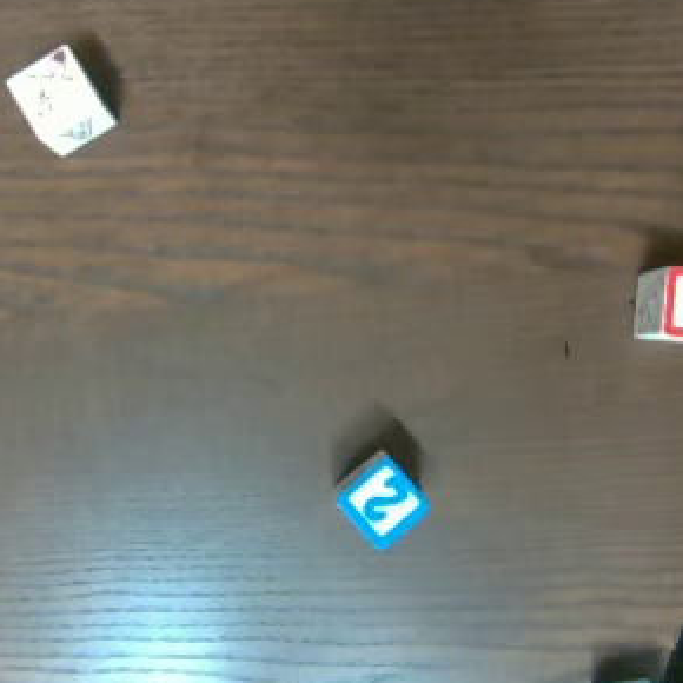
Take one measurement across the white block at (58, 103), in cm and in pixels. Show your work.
Actual span ≈ 3.0 cm
Edges: (31, 121), (90, 83)
Apparent span = √((90 - 31)² + (121 - 83)²) = 70 px
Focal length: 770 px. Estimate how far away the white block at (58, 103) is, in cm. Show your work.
Depth = focal length × actual span / apparent span = 770 × 3.0 / 70 = 33.0 cm
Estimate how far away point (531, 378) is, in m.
0.35
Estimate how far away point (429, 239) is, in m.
0.35
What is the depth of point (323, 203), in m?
0.35
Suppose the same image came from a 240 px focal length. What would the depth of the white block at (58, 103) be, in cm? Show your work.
Depth = focal length × actual span / apparent span = 240 × 3.0 / 70 = 10.3 cm
